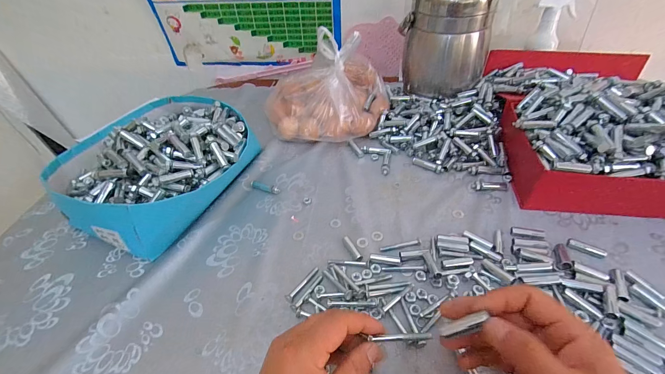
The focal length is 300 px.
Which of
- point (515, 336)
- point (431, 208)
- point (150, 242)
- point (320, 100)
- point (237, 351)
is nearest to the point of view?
point (515, 336)

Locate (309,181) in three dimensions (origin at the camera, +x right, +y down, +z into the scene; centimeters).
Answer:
(-4.0, -1.0, 51.8)

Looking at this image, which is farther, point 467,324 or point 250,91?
point 250,91

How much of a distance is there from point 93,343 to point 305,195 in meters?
0.320

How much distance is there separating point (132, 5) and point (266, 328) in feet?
2.795

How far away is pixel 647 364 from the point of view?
0.944 ft

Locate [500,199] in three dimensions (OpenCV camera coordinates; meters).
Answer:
(0.259, 0.018, 0.456)

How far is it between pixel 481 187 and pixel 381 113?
0.236 m

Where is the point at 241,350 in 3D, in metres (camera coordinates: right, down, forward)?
(-0.101, 0.181, 0.329)

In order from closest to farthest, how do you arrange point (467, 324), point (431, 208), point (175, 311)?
1. point (467, 324)
2. point (175, 311)
3. point (431, 208)

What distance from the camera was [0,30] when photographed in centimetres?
83.7

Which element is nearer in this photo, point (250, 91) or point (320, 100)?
point (320, 100)

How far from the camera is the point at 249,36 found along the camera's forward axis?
75.2 centimetres

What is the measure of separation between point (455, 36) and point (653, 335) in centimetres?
50.5

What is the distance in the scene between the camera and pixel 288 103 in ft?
1.913

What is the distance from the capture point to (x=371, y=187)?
1.628 ft

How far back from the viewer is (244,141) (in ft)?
1.554

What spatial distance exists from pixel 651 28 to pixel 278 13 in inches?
32.76

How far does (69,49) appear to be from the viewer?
88.8 cm

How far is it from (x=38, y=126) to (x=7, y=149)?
10.8cm

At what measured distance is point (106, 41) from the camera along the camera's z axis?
818 millimetres

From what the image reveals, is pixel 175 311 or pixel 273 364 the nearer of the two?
pixel 273 364

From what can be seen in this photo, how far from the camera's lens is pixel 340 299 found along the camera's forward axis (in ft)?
1.165
